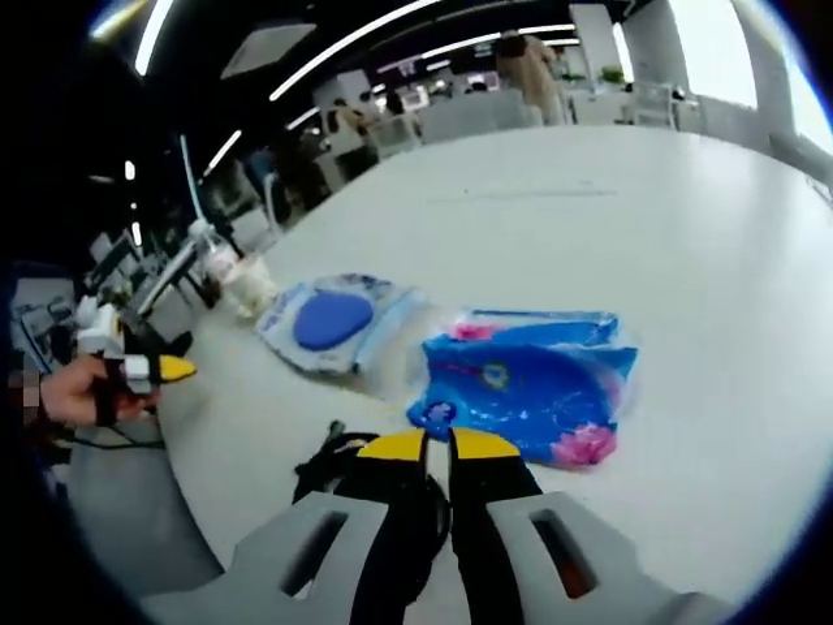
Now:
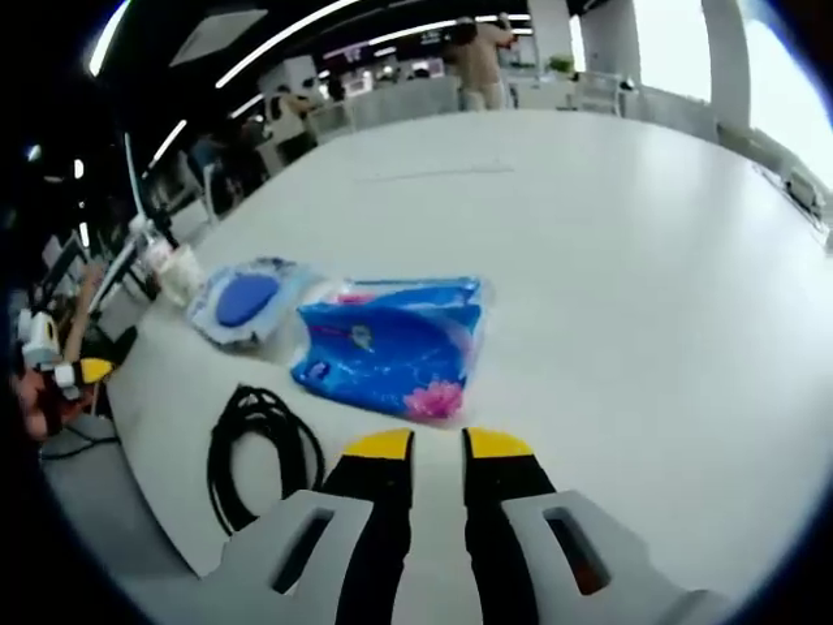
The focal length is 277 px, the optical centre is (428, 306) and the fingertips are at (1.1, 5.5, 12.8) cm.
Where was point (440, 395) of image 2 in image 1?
[589, 441]
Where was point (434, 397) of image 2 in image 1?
[582, 444]
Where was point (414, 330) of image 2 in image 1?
[557, 371]
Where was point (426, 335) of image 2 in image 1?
[570, 376]
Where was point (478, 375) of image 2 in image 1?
[630, 421]
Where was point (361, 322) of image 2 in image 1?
[496, 360]
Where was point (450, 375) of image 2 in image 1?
[598, 420]
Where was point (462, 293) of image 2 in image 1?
[597, 330]
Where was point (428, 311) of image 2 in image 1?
[575, 352]
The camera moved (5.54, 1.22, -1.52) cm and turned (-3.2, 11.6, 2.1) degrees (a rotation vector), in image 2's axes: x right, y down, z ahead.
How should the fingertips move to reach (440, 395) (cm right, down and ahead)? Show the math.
In image 1: (589, 441)
Lens distortion: too large to triangulate
Depth by eye: about 15.0 cm
Right of the camera: about 0.7 cm
Down from the camera: about 5.0 cm
From the fingertips = (right, down, depth) - fingertips = (0.7, 5.0, 15.0) - (1.1, 5.5, 12.8) = (-0.4, -0.5, 2.2) cm
Between the fingers? no
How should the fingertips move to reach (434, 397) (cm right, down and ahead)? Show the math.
In image 1: (582, 444)
Lens distortion: too large to triangulate
Depth by eye: about 15.1 cm
Right of the camera: about 0.3 cm
Down from the camera: about 5.2 cm
From the fingertips = (right, down, depth) - fingertips = (0.3, 5.2, 15.1) - (1.1, 5.5, 12.8) = (-0.8, -0.3, 2.3) cm
Between the fingers? no
